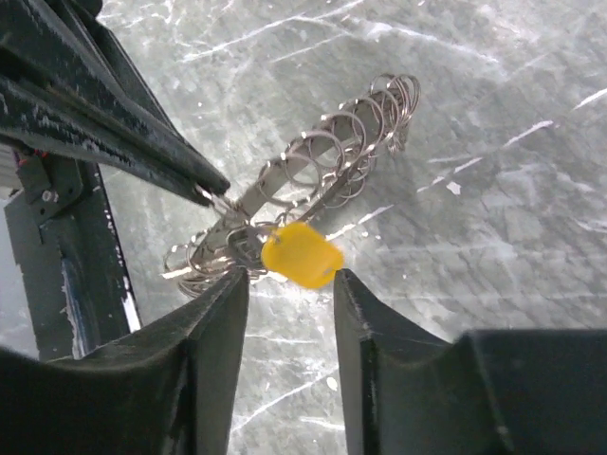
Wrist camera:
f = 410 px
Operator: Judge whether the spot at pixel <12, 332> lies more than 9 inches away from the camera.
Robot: yes
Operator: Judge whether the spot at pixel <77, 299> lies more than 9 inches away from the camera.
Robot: yes
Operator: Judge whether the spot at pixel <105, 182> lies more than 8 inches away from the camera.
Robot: yes
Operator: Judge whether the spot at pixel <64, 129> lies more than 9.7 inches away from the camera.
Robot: no
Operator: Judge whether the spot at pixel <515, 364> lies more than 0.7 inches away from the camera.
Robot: yes
